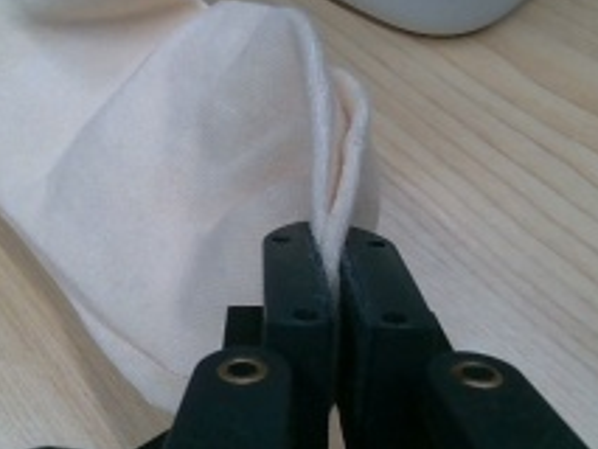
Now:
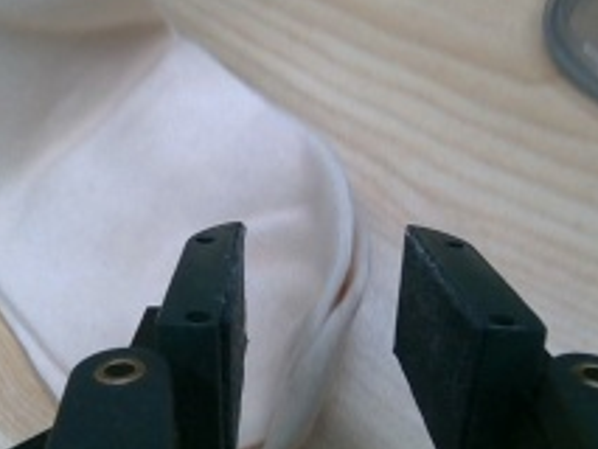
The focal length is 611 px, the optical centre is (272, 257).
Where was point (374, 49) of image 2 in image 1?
out of view
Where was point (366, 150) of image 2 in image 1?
out of view
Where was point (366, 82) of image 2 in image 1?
out of view
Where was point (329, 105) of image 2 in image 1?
[595, 245]
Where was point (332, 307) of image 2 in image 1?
out of view
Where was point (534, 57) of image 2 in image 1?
out of view
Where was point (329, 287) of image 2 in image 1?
out of view
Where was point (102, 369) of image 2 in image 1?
on the gripper
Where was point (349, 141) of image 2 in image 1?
out of view
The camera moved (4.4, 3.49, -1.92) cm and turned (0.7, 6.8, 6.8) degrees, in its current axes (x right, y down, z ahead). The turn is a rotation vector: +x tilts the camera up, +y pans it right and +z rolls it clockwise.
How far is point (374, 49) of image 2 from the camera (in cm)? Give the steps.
In image 1: out of view, so can't triangulate
Depth by eye ≈ 18.8 cm
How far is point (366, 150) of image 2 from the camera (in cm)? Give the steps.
In image 1: out of view, so can't triangulate
Depth by eye ≈ 16.9 cm
